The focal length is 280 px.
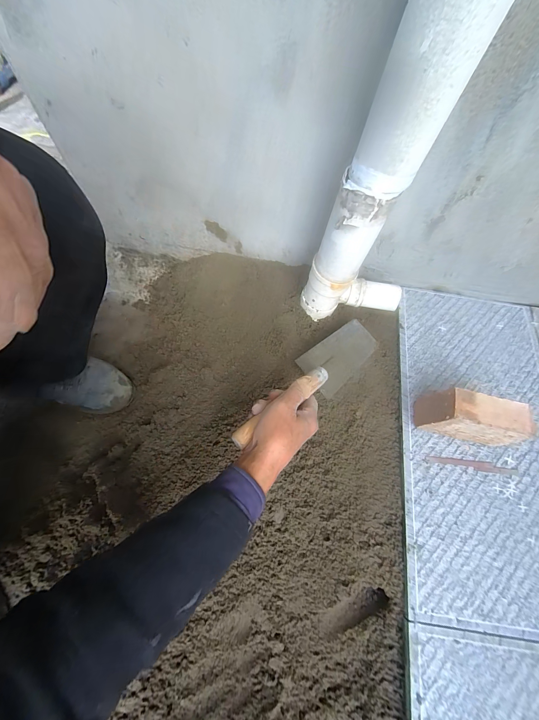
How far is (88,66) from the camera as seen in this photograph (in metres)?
0.36

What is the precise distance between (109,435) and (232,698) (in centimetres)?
42.7

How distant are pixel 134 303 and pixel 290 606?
63.4cm

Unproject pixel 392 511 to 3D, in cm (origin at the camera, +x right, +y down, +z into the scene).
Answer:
(20.3, 25.1, 46.2)

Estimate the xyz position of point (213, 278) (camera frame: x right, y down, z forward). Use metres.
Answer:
(-0.121, -0.177, 0.604)

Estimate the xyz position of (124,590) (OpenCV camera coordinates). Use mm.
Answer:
(-117, 186, 225)

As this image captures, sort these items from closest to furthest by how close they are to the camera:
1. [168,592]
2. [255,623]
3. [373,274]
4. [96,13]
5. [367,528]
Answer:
1. [168,592]
2. [96,13]
3. [255,623]
4. [367,528]
5. [373,274]

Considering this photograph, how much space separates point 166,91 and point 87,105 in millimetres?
125

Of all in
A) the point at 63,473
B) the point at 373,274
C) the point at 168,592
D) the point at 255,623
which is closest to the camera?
the point at 168,592

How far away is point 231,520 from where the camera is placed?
268mm

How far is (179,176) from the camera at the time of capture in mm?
473

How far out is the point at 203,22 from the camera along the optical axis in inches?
11.92

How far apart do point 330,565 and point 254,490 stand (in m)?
0.25

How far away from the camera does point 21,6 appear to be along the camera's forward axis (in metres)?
0.31

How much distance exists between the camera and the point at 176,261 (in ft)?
2.20

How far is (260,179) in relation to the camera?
17.88 inches

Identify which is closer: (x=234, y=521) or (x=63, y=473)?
(x=234, y=521)

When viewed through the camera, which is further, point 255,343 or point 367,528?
point 255,343

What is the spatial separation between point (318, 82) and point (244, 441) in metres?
0.45

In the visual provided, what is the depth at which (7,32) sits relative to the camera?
0.33 meters

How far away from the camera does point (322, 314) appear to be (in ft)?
1.87

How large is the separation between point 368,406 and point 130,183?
1.953ft
